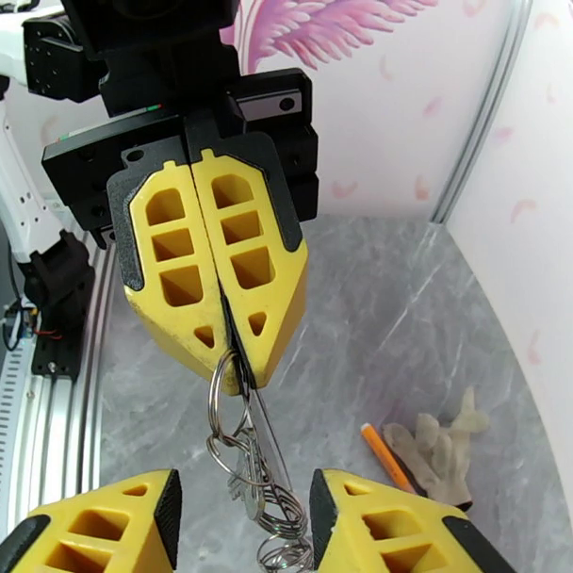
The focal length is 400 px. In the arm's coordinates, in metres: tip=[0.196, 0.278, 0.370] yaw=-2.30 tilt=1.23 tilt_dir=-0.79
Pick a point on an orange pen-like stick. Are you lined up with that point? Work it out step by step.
Orange pen-like stick: pixel (378, 450)
Where the gripper would land if lowered straight down: (195, 559)
Gap right in the image: about 0.225 m
Gap up in the image: about 0.134 m
Image right, in the arm's axes = (cos(yaw), sin(yaw)) = (cos(-2.30), sin(-2.30)) = (-0.666, -0.746)
Image up, in the arm's axes = (-sin(yaw), cos(yaw)) = (0.746, -0.666)
Move = gap right * image right + gap up * image up = 0.225 * (-0.666, -0.746) + 0.134 * (0.746, -0.666) = (-0.050, -0.257) m
Target = tip + move = (0.196, 0.278) + (-0.050, -0.257) = (0.146, 0.021) m
Length of the move = sqrt((-0.050)^2 + (-0.257)^2) = 0.262 m
Lined up (within 0.02 m)? 0.262 >= 0.02, so no
